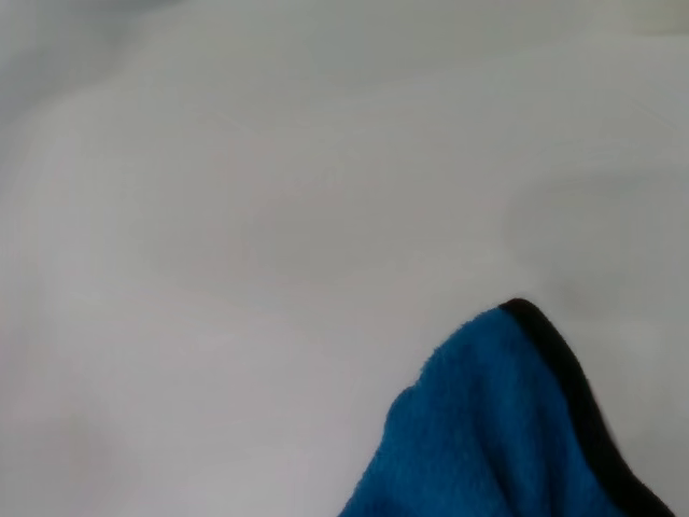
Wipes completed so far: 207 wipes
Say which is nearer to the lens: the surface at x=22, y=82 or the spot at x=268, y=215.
The spot at x=268, y=215.

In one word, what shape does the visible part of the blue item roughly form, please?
Triangle

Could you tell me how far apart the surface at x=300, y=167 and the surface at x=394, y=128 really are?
4.3 centimeters.

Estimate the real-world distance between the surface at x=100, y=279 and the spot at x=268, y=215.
7.1 centimeters.

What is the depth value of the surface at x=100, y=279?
26.1 centimeters.

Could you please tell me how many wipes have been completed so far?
207 wipes

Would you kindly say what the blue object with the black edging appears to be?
It appears to be a soft cloth, such as a cleaning cloth or towel.

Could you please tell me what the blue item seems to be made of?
Soft, fuzzy fabric

